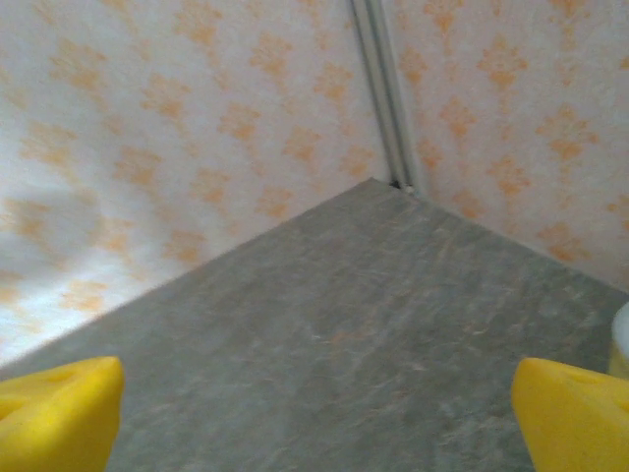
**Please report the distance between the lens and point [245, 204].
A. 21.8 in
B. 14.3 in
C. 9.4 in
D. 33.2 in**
A. 21.8 in

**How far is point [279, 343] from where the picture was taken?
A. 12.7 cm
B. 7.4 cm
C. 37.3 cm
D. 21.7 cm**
C. 37.3 cm

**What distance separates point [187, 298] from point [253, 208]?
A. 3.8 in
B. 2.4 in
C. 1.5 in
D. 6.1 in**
D. 6.1 in

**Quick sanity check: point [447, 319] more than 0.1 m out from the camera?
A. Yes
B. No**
A. Yes

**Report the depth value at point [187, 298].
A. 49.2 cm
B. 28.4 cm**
A. 49.2 cm

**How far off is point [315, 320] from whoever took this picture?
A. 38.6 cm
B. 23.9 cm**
A. 38.6 cm

